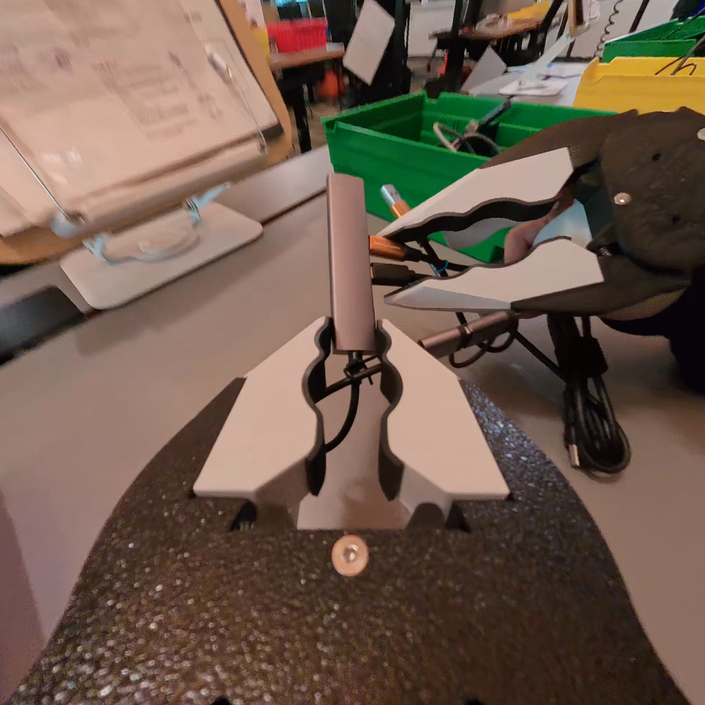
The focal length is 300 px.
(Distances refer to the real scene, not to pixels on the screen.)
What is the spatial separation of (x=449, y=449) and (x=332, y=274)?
0.338 ft

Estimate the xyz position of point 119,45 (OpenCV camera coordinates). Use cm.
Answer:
(-19.5, -25.6, 24.7)

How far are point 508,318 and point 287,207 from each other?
1.389 ft

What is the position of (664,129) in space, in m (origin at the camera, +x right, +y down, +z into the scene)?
(0.140, -0.100, 0.133)

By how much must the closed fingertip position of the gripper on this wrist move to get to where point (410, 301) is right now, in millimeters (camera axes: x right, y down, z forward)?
(31, -13, 7)

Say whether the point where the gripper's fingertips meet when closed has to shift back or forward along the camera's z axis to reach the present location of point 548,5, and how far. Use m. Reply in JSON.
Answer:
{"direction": "forward", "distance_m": 3.334}

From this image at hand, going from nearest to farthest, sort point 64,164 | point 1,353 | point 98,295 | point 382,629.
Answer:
1. point 382,629
2. point 64,164
3. point 1,353
4. point 98,295

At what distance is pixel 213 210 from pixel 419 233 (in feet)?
1.375

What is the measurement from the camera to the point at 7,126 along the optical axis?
208 millimetres

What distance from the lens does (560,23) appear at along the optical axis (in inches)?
143.65

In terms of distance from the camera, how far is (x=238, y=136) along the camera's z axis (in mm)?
311

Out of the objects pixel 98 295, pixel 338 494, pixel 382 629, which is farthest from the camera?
pixel 98 295

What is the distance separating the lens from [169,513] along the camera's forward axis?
60 mm

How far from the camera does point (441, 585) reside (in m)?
0.047

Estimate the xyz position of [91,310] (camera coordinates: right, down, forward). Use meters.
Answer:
(-0.287, -0.046, 0.326)

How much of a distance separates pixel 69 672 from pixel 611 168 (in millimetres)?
225

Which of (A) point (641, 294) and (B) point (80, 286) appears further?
(B) point (80, 286)

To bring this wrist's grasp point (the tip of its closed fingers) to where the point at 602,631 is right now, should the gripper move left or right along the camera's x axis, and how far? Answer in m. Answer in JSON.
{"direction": "right", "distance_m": 0.038}

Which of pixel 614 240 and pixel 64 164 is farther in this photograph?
pixel 64 164

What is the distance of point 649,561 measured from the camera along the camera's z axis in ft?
0.499

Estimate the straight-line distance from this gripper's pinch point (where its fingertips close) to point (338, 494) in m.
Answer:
0.108

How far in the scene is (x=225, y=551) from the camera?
0.050 m

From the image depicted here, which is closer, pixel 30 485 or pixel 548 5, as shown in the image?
pixel 30 485

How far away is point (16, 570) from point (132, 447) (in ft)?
0.257

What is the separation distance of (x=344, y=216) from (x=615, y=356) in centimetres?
24.3

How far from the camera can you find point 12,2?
20.7 centimetres

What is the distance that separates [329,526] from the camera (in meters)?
0.172
